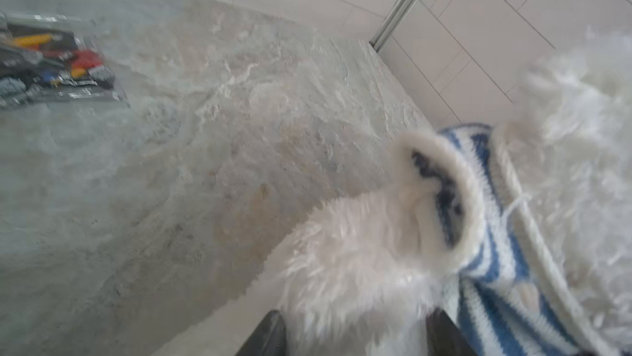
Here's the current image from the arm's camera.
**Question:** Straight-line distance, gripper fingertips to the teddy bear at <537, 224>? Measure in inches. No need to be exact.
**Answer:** approximately 3 in

